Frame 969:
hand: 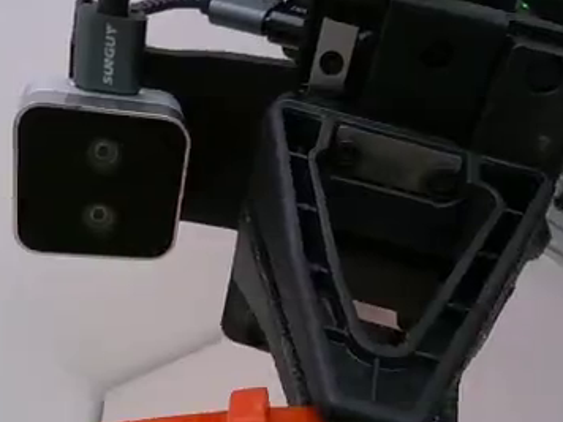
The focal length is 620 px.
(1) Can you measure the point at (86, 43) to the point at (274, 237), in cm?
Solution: Around 7.1 centimetres.
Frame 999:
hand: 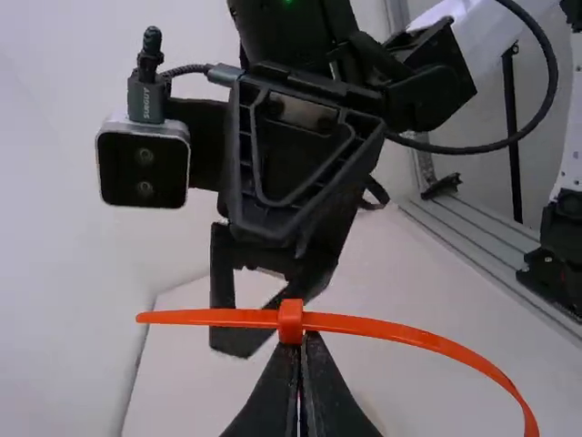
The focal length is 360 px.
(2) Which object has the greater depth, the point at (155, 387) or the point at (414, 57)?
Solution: The point at (155, 387).
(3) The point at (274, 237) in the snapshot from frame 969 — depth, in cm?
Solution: Around 11.8 centimetres.
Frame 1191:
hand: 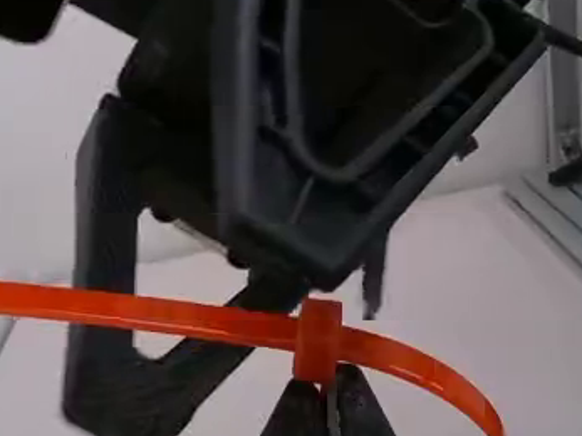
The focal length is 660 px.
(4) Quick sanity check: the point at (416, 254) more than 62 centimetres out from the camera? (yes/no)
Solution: Yes.
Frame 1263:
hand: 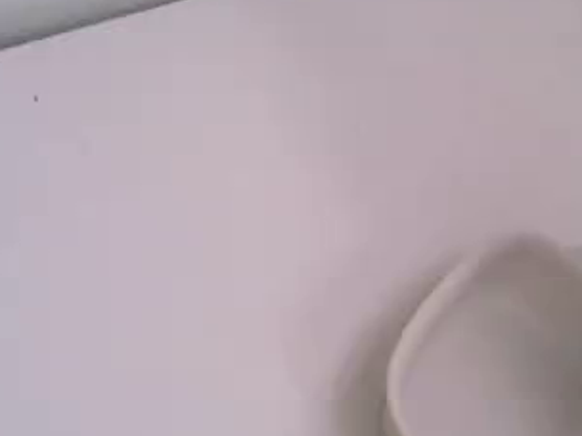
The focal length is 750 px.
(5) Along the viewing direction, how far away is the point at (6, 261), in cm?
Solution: Around 34.2 centimetres.
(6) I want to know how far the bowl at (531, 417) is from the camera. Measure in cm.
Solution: Around 39.9 centimetres.
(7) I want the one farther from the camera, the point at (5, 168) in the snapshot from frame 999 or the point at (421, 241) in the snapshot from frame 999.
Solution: The point at (421, 241) in the snapshot from frame 999.
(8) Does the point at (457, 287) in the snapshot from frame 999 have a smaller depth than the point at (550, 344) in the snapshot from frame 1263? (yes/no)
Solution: No.
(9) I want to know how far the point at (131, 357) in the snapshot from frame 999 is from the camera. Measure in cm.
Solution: Around 72.0 centimetres.
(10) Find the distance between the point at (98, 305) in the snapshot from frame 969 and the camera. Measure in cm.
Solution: Around 91.5 centimetres.
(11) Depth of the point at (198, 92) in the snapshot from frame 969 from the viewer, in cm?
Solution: Around 16.6 centimetres.
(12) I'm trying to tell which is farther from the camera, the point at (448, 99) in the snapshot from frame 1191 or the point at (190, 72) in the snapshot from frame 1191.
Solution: The point at (190, 72) in the snapshot from frame 1191.
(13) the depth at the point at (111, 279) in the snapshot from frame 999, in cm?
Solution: Around 77.2 centimetres.
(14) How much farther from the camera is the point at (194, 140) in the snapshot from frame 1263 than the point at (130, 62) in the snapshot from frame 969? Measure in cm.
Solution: 27.6 centimetres.
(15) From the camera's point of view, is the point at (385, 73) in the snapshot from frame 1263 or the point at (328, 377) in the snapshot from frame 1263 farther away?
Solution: The point at (385, 73) in the snapshot from frame 1263.
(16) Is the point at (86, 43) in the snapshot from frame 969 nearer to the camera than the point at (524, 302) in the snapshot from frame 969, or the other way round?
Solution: The point at (86, 43) in the snapshot from frame 969.
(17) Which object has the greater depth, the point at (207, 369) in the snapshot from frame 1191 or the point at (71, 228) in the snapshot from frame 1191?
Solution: The point at (71, 228) in the snapshot from frame 1191.
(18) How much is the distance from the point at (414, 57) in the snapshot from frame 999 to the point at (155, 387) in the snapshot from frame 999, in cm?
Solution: Around 66.9 centimetres.
